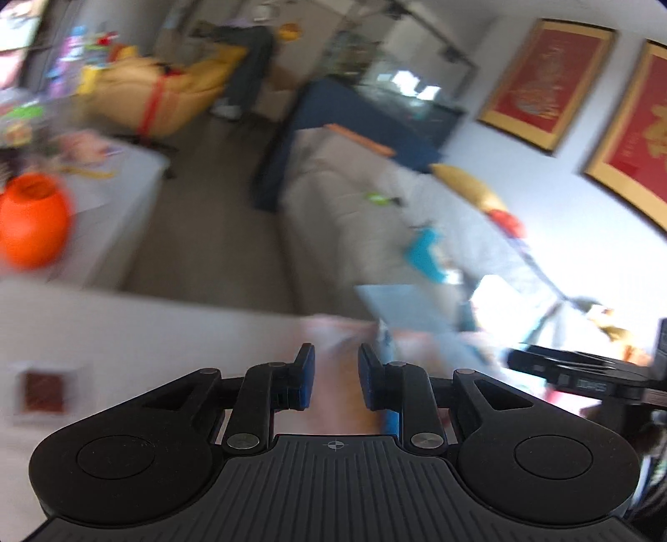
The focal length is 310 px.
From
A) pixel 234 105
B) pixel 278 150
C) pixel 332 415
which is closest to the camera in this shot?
pixel 332 415

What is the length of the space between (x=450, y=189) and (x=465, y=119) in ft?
2.428

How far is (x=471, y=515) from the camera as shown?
37 mm

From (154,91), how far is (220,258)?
88.4cm

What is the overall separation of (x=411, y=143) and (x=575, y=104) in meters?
1.044

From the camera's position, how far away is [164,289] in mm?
990

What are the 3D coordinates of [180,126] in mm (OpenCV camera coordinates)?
(-828, -809, 1404)

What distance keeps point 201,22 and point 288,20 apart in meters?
1.527

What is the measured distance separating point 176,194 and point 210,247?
0.465 m

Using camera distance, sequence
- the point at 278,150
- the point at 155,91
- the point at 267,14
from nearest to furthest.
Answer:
1. the point at 155,91
2. the point at 278,150
3. the point at 267,14

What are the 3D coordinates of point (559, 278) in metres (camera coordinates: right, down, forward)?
(0.969, 0.011, 1.090)

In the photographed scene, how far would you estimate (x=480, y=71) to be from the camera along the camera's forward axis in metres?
1.733

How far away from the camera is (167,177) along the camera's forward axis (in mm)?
1574

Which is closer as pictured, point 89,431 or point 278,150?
point 89,431

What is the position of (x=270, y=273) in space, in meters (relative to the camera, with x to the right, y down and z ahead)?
(-0.289, -0.013, 1.413)

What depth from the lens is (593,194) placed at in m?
0.989

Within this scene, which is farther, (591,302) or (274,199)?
(274,199)

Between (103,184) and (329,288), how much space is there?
2.410 ft

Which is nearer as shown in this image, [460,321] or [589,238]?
[460,321]

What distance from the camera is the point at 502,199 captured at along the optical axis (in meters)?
1.456

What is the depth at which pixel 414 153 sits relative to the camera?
1.778 m

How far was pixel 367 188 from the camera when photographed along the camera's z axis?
1590 millimetres

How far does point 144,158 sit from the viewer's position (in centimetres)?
76.1
